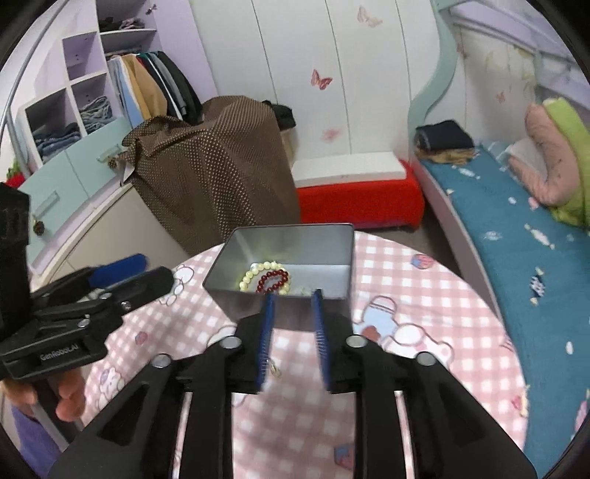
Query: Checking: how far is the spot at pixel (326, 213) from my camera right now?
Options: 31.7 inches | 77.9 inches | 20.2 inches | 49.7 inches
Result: 49.7 inches
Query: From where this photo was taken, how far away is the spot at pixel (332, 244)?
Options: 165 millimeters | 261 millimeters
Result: 261 millimeters
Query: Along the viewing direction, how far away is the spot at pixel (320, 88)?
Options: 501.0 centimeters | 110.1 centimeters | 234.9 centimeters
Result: 110.1 centimeters
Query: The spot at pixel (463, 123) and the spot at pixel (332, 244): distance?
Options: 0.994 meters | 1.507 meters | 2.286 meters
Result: 1.507 meters
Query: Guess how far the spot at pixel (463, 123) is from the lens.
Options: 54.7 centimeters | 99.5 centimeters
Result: 99.5 centimeters
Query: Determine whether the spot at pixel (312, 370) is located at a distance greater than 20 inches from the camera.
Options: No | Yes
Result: No
